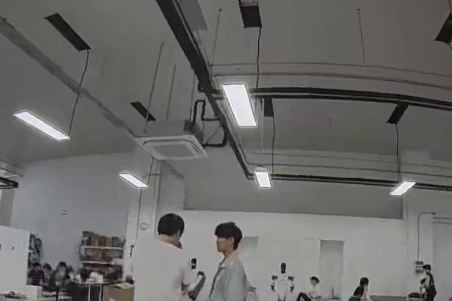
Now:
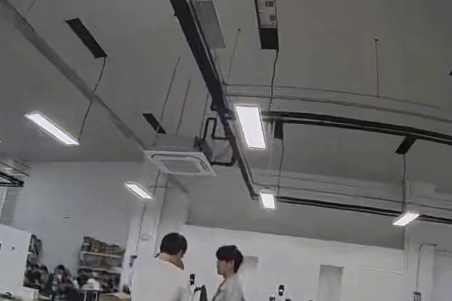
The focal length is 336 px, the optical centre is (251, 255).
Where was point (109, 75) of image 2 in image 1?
[94, 67]
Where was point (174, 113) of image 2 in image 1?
[161, 98]
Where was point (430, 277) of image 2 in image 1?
[430, 245]
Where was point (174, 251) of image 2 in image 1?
[171, 231]
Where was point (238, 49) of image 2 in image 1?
[220, 30]
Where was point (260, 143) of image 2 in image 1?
[251, 121]
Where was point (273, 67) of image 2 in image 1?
[257, 44]
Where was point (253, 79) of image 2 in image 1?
[238, 58]
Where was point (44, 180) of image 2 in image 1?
[38, 179]
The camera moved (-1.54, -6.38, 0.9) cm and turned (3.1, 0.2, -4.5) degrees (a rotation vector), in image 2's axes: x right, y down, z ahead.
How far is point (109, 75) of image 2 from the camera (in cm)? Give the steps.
Match in image 1: (94, 67)
Lens distortion: too large to triangulate
Depth ≈ 604.3 cm
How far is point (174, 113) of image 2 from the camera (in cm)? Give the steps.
Match in image 1: (161, 98)
Lens distortion: too large to triangulate
Depth ≈ 752.8 cm
